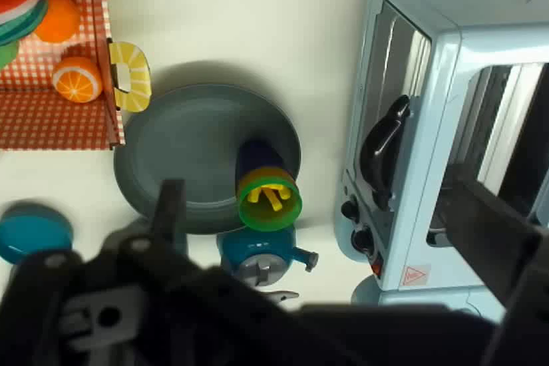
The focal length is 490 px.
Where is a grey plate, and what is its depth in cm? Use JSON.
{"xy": [185, 145], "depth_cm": 66.3}
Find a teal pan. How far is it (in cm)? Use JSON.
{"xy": [31, 233], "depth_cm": 73.5}
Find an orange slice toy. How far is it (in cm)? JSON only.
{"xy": [76, 80], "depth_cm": 55.8}
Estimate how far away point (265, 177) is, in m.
0.570
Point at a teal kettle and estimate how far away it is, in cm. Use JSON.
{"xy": [257, 251], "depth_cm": 68.4}
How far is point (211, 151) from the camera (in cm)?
67.1
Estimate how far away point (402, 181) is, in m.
0.471
